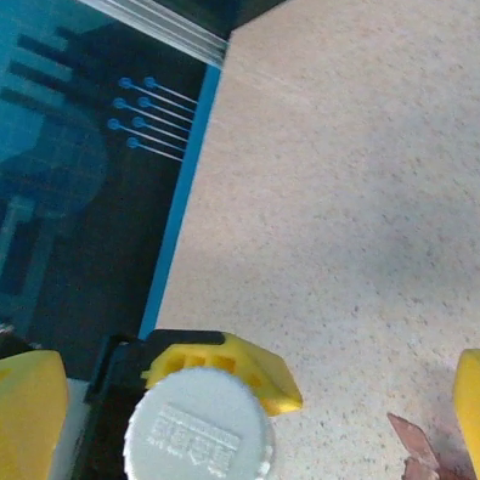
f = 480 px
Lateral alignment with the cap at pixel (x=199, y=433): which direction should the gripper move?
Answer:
left
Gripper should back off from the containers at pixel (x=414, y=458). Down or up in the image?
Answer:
up
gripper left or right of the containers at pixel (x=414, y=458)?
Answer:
left
